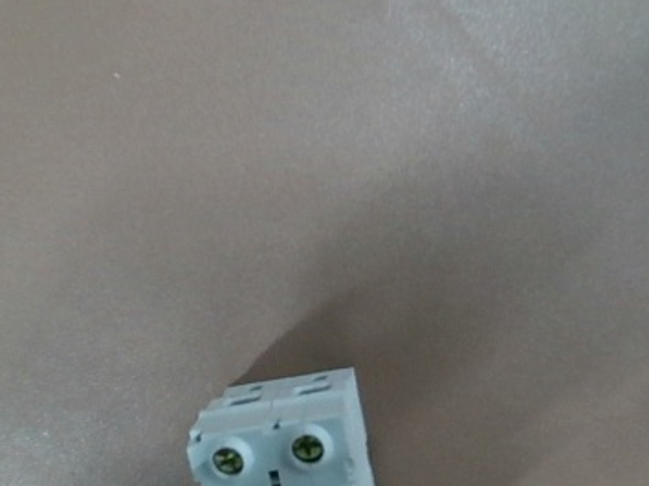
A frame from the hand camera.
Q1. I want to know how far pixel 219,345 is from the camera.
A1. about 7.6 in

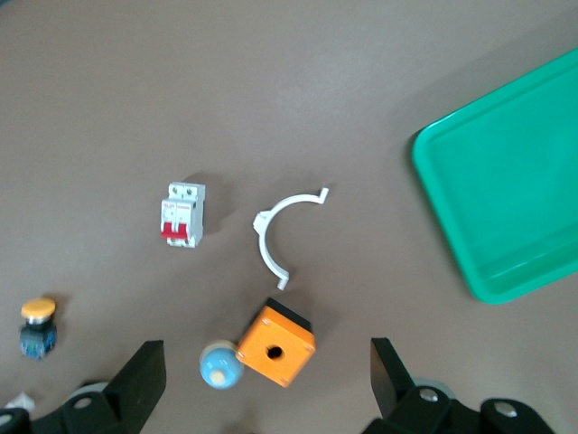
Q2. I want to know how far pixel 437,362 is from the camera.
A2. about 20.7 in

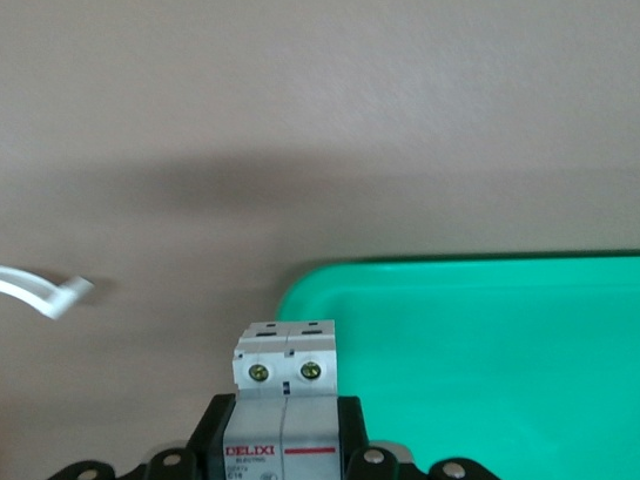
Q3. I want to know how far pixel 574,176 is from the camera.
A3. about 9.7 in

